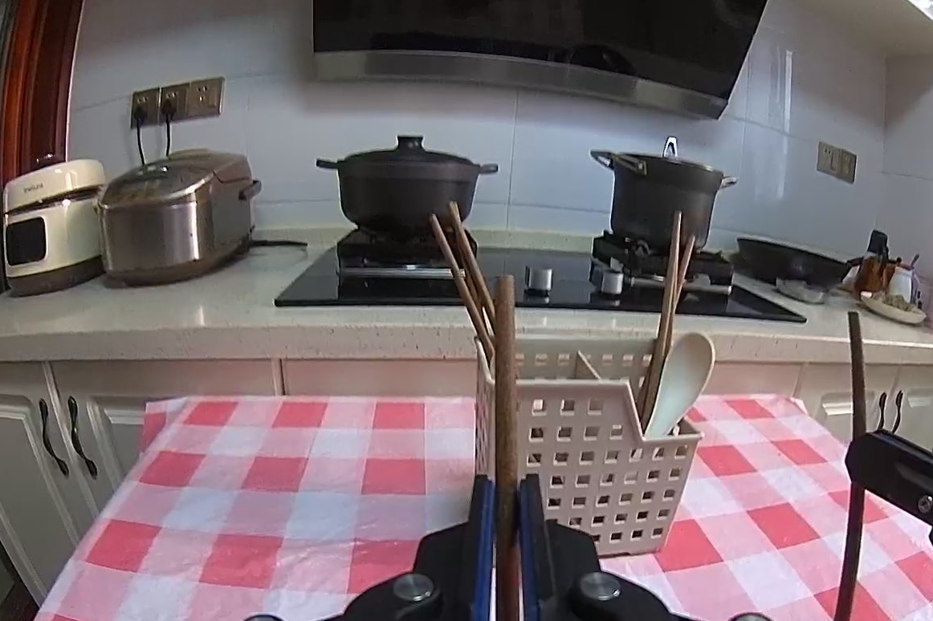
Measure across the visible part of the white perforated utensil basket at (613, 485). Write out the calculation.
Physical span ≈ 15.9 cm
Opposite edges: (608, 341), (608, 554)
Span in the image = 554 - 341 = 213 px
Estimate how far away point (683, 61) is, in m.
0.866
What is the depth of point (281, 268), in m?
0.770
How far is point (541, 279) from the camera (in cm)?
65.8
